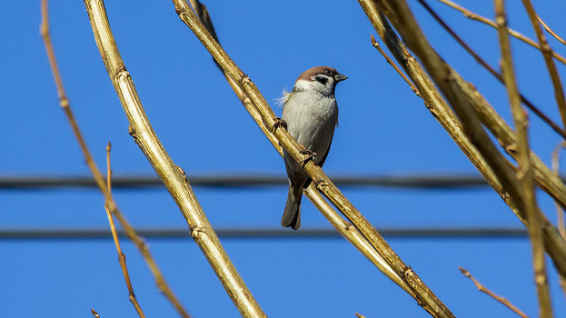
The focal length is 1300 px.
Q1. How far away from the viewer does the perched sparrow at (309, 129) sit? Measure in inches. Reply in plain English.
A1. The camera is separated from the perched sparrow at (309, 129) by 40.4in.

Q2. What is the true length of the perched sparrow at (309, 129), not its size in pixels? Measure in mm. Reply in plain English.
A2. Along its longest axis, the perched sparrow at (309, 129) measures 130mm.

